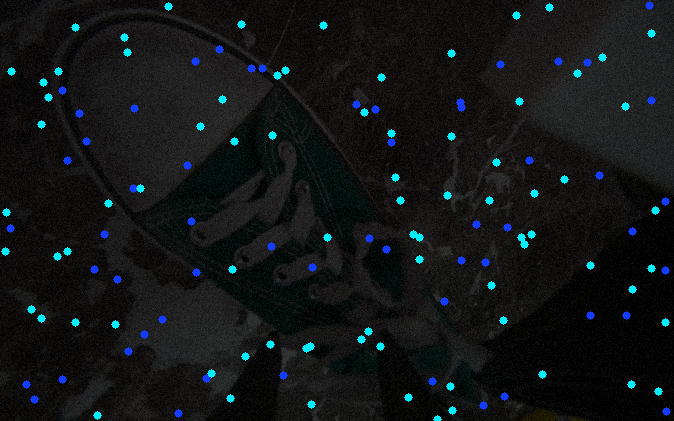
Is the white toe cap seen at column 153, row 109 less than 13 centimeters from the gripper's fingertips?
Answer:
Yes
